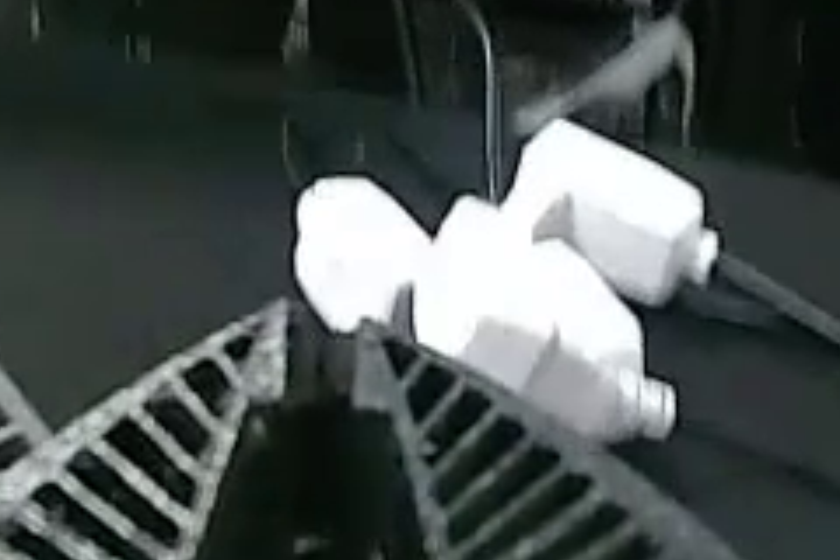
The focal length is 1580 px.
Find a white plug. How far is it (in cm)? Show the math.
Position in the image: (582, 194)
Opposite edges: (521, 153), (710, 274)
Apparent size = √((710 - 521)² + (274 - 153)²) = 224 px
Actual size ≈ 6.1 cm
Depth = focal length × actual size / apparent size = 1580 × 6.1 / 224 = 43.0 cm
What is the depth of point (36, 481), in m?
0.101
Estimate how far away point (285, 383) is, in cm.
11.7
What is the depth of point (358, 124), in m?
0.494
